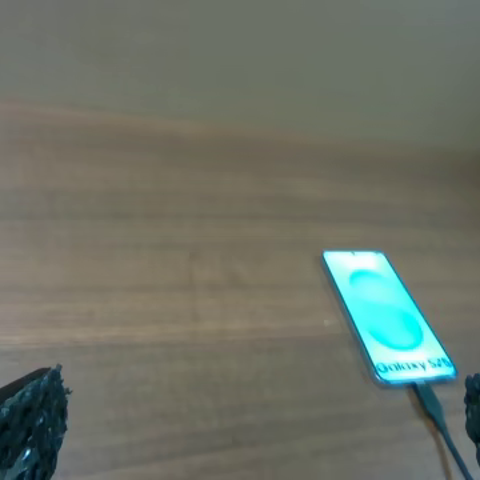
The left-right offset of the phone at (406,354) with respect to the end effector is 0.101 metres to the right.
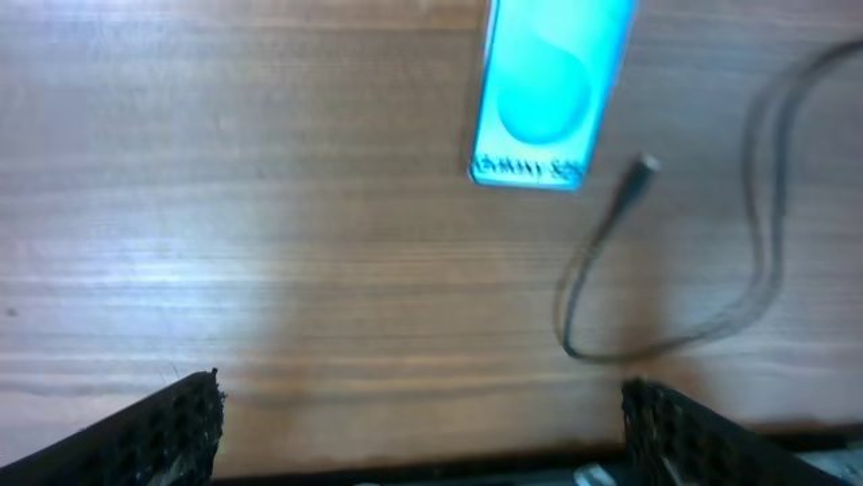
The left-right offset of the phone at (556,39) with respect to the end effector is 0.060 metres to the right.
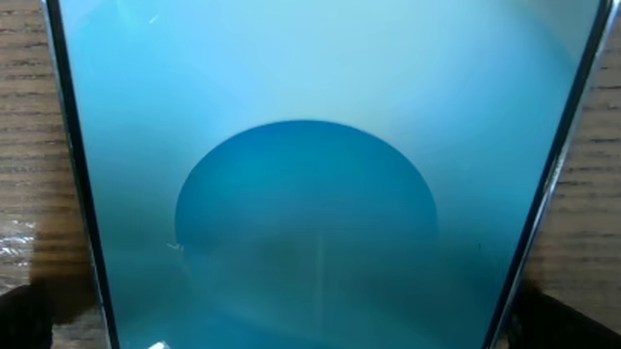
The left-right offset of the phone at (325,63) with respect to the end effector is 0.006 metres to the right.
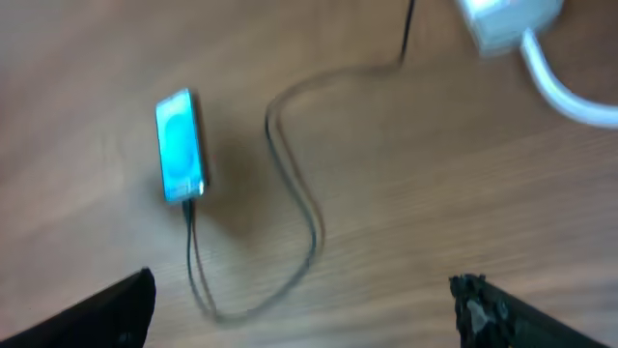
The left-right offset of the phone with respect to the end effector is 0.175 metres to the left.
